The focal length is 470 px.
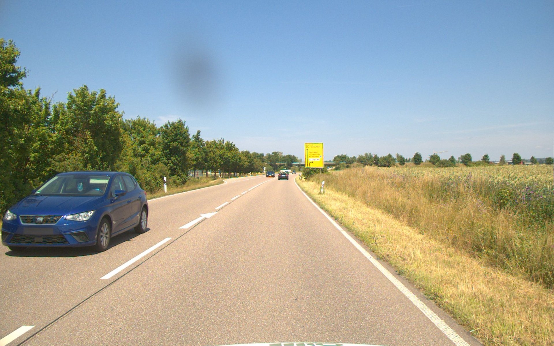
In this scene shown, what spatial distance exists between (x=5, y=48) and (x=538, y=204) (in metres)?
16.2

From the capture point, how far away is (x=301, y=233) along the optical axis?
37.9 ft

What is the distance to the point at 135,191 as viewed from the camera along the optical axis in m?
10.6

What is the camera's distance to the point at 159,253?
28.0ft

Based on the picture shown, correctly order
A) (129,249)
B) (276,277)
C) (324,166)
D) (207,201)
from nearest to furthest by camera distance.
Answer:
(276,277)
(129,249)
(207,201)
(324,166)

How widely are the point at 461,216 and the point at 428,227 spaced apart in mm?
2120

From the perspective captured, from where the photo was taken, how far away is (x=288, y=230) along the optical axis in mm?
12044

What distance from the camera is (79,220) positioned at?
9176 millimetres

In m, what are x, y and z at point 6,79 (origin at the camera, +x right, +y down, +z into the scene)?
(-9.16, -2.87, 15.51)

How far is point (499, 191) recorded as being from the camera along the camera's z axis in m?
13.1

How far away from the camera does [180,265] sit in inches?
297

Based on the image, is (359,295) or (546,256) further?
(546,256)

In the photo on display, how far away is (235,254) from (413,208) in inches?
315

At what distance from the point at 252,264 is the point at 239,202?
48.1 feet

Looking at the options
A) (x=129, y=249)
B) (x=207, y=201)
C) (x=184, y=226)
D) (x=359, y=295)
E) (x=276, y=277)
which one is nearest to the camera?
(x=359, y=295)

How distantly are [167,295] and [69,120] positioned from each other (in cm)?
1847

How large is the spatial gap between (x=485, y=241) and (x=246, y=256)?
4836mm

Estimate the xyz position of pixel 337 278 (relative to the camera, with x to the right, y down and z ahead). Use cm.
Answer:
(80, 148, 665)

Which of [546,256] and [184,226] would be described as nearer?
[546,256]

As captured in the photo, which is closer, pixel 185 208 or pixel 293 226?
pixel 293 226

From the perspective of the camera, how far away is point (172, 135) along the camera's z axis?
4134 centimetres

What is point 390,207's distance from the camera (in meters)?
17.7

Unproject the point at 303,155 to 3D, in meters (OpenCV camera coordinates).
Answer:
(3.17, -2.10, 68.86)
